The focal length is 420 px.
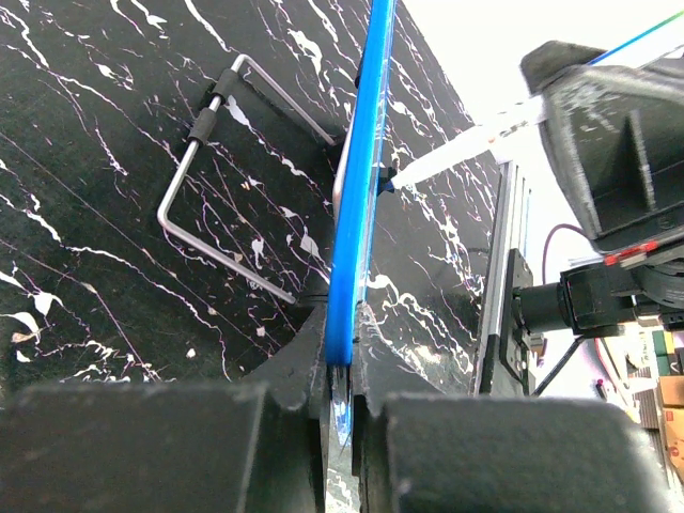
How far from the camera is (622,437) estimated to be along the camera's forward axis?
1.27 inches

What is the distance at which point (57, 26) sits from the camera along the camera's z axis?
0.702 ft

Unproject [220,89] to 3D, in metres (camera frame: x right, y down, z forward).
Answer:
(-0.083, -0.115, 0.279)

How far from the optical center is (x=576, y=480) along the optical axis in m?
0.030

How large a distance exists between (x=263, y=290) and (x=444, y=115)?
408 millimetres

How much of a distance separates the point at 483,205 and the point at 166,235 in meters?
0.477

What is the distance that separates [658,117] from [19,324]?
0.259 metres

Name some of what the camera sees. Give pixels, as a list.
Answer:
- bent wire stand (183, 174)

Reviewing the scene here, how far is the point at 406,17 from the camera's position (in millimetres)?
551

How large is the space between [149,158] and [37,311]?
10.0cm

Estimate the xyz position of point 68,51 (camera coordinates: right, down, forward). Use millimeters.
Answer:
(-143, -109, 215)

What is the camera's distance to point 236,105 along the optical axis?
0.292m

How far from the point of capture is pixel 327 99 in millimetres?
375

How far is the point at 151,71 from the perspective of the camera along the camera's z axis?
0.816ft

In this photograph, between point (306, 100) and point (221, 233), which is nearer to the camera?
point (221, 233)

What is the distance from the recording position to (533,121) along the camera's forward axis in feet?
0.475

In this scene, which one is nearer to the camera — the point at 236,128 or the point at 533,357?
the point at 236,128

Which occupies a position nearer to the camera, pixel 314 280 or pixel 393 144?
pixel 314 280
